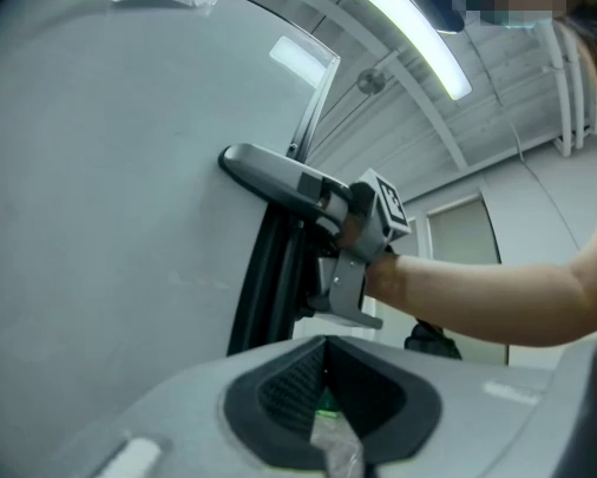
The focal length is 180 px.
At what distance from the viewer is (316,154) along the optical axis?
1876 millimetres

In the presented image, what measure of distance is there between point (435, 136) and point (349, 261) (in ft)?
6.45

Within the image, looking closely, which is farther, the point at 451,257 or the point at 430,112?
the point at 451,257

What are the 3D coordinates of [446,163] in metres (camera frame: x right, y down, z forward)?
(1.573, -0.849, 1.483)

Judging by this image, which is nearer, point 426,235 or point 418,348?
point 418,348

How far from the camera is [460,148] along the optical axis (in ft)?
4.13

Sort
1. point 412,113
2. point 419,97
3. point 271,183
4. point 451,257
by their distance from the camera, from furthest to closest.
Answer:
point 451,257, point 412,113, point 419,97, point 271,183

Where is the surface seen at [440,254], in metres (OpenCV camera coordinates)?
(1.525, 0.150, 1.573)

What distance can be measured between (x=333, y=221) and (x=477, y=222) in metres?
2.16

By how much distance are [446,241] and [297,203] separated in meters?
2.14

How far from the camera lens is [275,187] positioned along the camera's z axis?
132mm

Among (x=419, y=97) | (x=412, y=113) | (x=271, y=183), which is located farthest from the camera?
(x=412, y=113)

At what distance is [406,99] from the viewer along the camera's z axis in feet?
3.63

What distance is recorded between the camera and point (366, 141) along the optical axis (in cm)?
158.2

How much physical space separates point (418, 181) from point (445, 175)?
0.34m

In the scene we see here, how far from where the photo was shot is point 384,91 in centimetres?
111.3

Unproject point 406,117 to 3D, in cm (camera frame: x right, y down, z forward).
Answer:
(92.2, -109.3, 124.2)

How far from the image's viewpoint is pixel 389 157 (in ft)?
5.50

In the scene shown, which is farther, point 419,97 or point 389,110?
point 389,110

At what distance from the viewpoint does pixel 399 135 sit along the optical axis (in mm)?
1416

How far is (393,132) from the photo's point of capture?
4.644 feet

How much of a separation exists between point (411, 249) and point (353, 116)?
1568 mm

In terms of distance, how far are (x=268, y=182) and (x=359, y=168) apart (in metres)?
2.08
